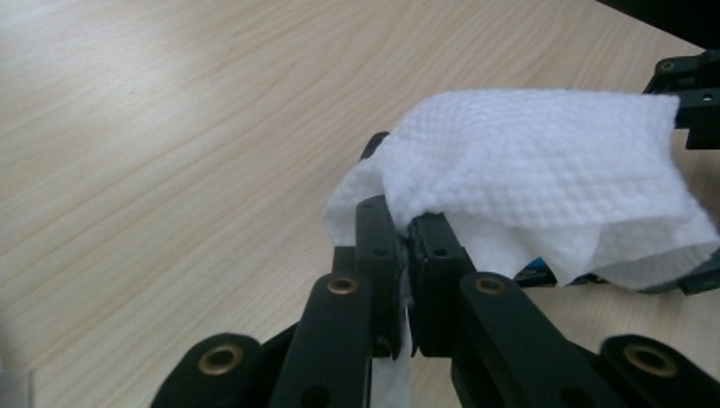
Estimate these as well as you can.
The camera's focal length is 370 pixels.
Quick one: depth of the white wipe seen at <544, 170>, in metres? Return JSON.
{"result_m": 0.095}

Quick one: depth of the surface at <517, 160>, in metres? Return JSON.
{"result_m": 0.096}

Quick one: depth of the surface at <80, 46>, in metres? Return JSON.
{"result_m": 0.220}

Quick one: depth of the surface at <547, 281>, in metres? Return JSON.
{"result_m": 0.165}

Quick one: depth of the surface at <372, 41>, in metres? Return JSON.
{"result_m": 0.262}

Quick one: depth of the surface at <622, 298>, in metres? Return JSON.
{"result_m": 0.176}

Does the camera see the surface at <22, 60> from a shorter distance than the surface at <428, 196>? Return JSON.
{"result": false}

